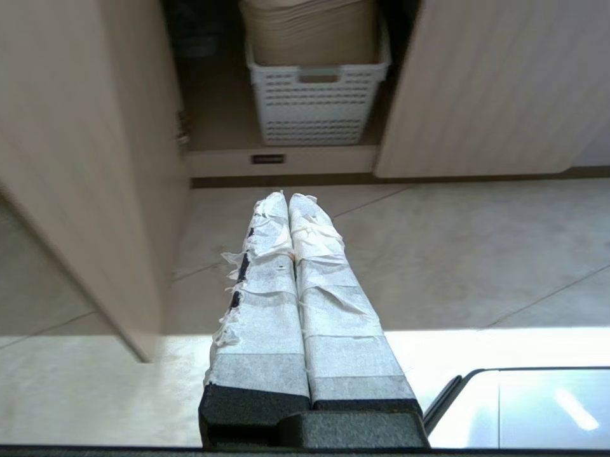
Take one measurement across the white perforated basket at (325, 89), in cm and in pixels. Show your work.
Physical size ≈ 23.5 cm
Endpoints: (255, 98), (379, 83)
Apparent size = sqrt((379 - 255)^2 + (98 - 83)^2) = 125 px
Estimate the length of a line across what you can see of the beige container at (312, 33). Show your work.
Physical size ≈ 23.9 cm
Endpoints: (247, 33), (376, 33)
Apparent size = 376 - 247 = 129 px
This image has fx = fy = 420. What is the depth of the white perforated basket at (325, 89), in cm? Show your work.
Distance from the camera = focal length * physical size / apparent size = 420 * 23.5 / 125 = 79.0 cm
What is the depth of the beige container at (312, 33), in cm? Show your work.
Distance from the camera = focal length * physical size / apparent size = 420 * 23.9 / 129 = 77.8 cm
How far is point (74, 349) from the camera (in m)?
0.75
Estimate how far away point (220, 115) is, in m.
0.96
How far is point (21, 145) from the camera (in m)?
0.33
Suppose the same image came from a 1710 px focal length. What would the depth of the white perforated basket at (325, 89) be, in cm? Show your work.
Distance from the camera = focal length * physical size / apparent size = 1710 * 23.5 / 125 = 321.5 cm
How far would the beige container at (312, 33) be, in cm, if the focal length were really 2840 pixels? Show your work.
Distance from the camera = focal length * physical size / apparent size = 2840 * 23.9 / 129 = 526.2 cm
